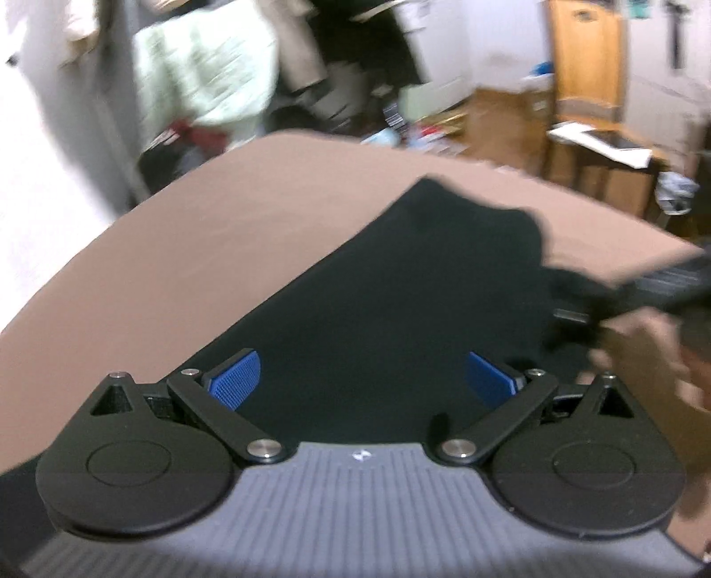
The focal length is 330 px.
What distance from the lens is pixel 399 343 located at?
264 millimetres

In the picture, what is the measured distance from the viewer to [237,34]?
82.8cm

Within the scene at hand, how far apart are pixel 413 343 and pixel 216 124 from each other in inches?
41.98

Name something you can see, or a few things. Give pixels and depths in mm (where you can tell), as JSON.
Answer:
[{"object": "brown sheet", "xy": [222, 214]}, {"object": "black garment", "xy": [400, 289]}, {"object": "pale green quilted cloth", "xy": [205, 67], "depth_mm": 828}, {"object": "wooden door", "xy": [587, 58]}]

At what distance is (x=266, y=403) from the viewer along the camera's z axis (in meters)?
0.235

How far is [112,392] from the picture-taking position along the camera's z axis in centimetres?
7.7

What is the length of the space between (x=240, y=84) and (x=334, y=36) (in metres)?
0.624

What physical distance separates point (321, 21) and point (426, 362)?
5.071ft

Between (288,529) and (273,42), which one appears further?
(273,42)

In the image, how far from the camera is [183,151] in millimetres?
937

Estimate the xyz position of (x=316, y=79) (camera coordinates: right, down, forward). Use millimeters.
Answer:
(-194, -866, 1156)

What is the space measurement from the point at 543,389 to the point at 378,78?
6.236ft

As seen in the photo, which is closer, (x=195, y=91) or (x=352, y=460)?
(x=352, y=460)

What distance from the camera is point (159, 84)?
762mm

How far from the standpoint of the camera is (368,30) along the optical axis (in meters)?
1.276

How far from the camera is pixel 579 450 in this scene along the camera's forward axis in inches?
2.15

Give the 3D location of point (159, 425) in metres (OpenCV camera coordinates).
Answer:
(-0.048, 0.032, 0.063)

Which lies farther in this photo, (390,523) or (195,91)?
(195,91)
